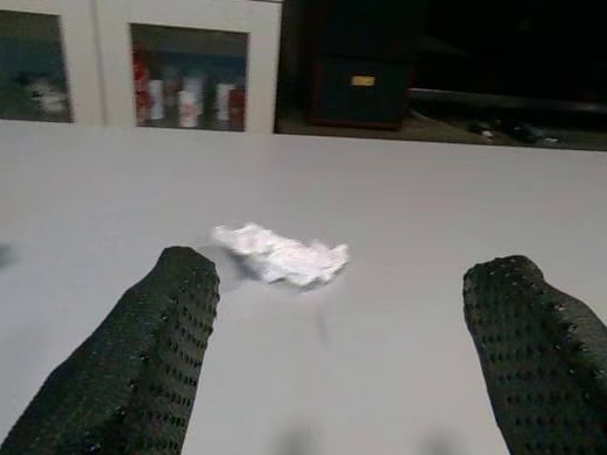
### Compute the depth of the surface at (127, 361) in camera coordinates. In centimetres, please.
The surface at (127, 361) has a depth from the camera of 6.3 centimeters.

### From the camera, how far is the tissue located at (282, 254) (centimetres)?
The depth at the tissue located at (282, 254) is 33.0 centimeters.

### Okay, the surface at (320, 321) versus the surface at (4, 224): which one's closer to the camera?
Between the surface at (320, 321) and the surface at (4, 224), the one closer to the camera is the surface at (320, 321).

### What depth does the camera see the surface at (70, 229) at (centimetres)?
The depth at the surface at (70, 229) is 35.9 centimeters.

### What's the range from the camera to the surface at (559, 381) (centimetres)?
In camera coordinates, the surface at (559, 381) has a depth of 6.8 centimeters.

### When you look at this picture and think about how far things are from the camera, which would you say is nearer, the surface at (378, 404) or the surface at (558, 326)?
In the depth comparison of the surface at (378, 404) and the surface at (558, 326), the closer one is the surface at (558, 326).

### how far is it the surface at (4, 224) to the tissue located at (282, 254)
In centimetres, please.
The surface at (4, 224) and the tissue located at (282, 254) are 21.6 centimeters apart.

